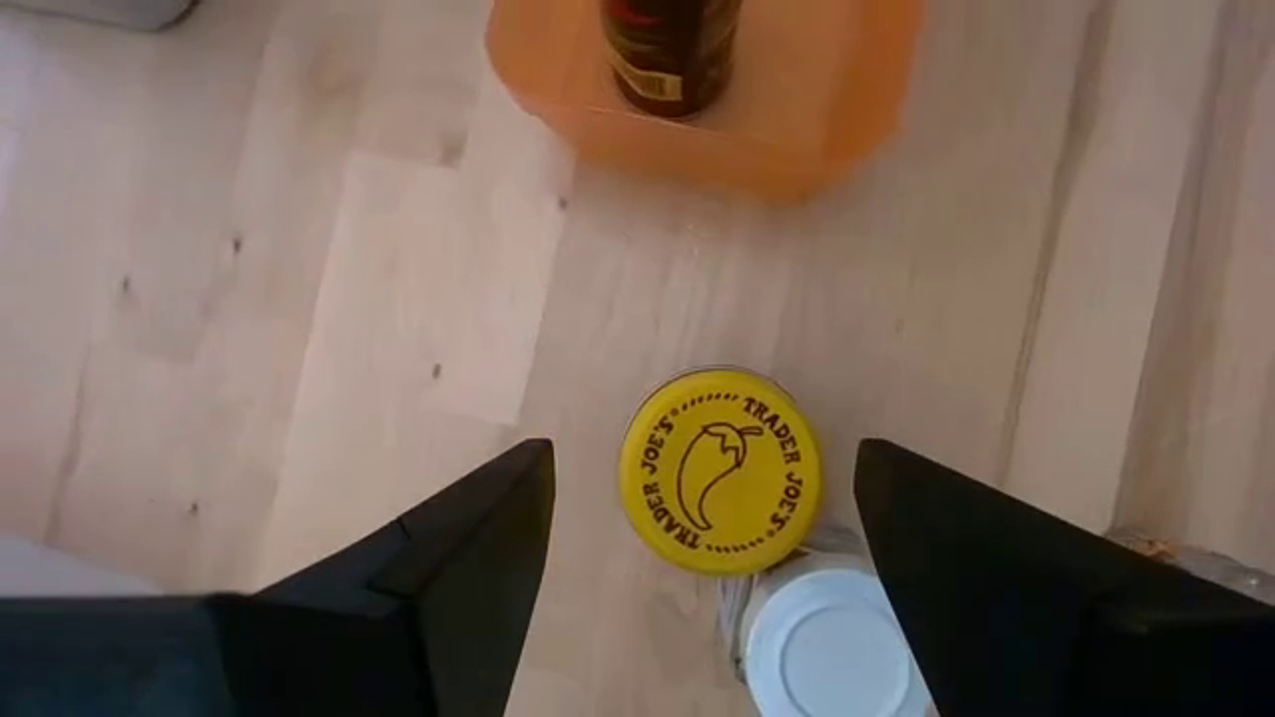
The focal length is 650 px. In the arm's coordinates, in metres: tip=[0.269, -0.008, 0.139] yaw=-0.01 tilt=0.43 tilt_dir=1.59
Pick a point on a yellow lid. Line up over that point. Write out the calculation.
Yellow lid: at (720, 473)
Going straight down, the gripper lands at: (689, 460)
Offset right in the image ≈ 0.007 m
Offset up in the image ≈ -0.003 m
Image right, in the arm's axes = (cos(yaw), sin(yaw)) = (cos(-0.01), sin(-0.01)) = (1.000, -0.010)
Image up, in the arm's axes = (-sin(yaw), cos(yaw)) = (0.010, 1.000)
Move = offset right × image right + offset up × image up = 0.007 × (1.000, -0.010) + (-0.003) × (0.010, 1.000) = (0.007, -0.003) m
Target = tip + move = (0.269, -0.008) + (0.007, -0.003) = (0.276, -0.011) m
Distance to move = √(0.007² + (-0.003)²) = 0.008 m
Lined up before the move (within 0.02 m)? 0.008 < 0.02, so yes
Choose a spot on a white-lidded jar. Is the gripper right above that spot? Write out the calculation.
White-lidded jar: at (833, 638)
Going straight down, the gripper lands at: (689, 460)
Offset right in the image ≈ 0.032 m
Offset up in the image ≈ -0.041 m
Image right, in the arm's axes = (cos(yaw), sin(yaw)) = (cos(-0.01), sin(-0.01)) = (1.000, -0.010)
Image up, in the arm's axes = (-sin(yaw), cos(yaw)) = (0.010, 1.000)
Move = offset right × image right + offset up × image up = 0.032 × (1.000, -0.010) + (-0.041) × (0.010, 1.000) = (0.032, -0.041) m
Target = tip + move = (0.269, -0.008) + (0.032, -0.041) = (0.301, -0.049) m
Distance to move = √(0.032² + (-0.041)²) = 0.052 m
Lined up (within 0.02 m)? 0.052 ≥ 0.02, so no
